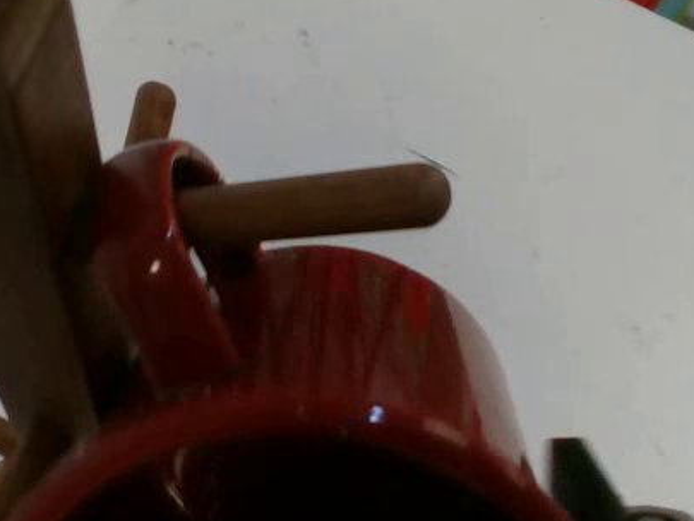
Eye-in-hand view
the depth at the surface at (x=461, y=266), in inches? It's 20.0 in away.
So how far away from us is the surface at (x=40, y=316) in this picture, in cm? Around 17.8 cm.
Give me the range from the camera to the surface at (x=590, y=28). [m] The surface at (x=590, y=28) sits about 0.606 m away.
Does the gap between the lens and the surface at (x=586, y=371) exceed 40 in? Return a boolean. False
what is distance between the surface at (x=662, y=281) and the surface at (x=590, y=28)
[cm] Looks like 17.2 cm.
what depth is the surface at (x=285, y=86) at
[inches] Maybe 22.1 in.
